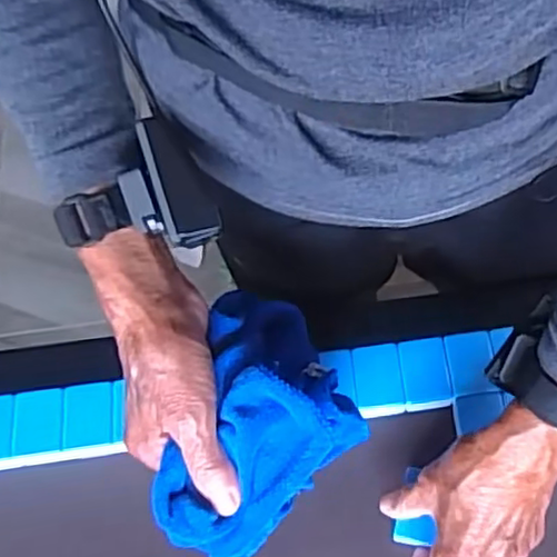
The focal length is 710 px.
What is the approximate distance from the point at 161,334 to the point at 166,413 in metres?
0.045

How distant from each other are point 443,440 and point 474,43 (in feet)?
1.104

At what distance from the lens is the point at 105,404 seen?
0.577 m

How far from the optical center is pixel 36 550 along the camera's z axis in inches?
22.46

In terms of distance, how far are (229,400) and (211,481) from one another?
4.8 centimetres

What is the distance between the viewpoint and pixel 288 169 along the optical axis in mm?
404

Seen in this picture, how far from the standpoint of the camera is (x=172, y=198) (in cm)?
40.3

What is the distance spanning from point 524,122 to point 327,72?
0.400 feet

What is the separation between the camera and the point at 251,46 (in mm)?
331

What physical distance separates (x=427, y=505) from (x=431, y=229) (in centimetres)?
18.9

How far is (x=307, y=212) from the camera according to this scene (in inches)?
18.40

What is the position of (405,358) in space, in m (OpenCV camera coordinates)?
(0.102, 0.064, 0.549)

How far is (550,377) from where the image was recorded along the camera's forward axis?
36.6 centimetres

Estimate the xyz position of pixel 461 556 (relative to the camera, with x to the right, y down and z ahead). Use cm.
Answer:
(11.4, 17.2, 41.7)

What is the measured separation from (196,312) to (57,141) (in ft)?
0.394

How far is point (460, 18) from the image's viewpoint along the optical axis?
28.9cm

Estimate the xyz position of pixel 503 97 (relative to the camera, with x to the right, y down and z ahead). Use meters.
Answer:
(0.112, -0.089, 0.343)

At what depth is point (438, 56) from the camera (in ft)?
1.004
